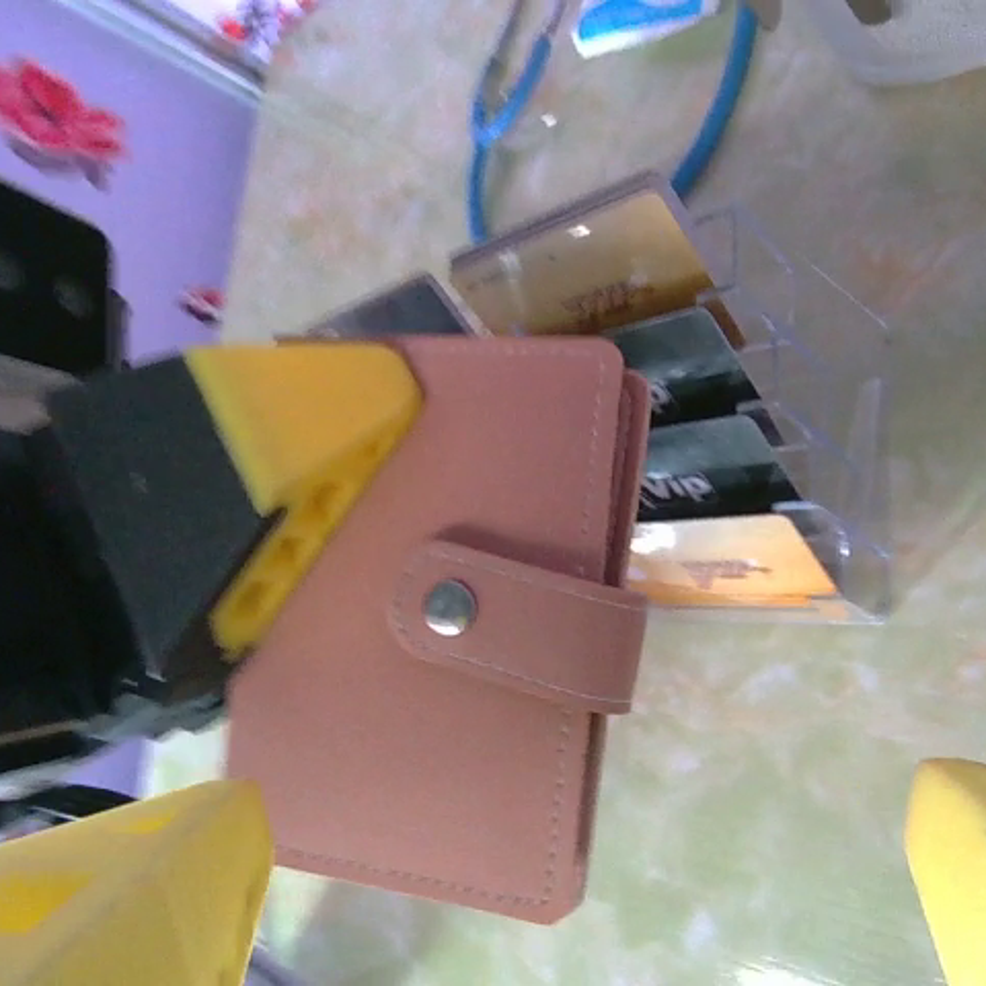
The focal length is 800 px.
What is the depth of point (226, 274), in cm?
77.0
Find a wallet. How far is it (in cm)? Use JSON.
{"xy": [426, 697], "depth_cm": 14.9}
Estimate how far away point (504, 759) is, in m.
0.143
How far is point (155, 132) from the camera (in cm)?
72.7
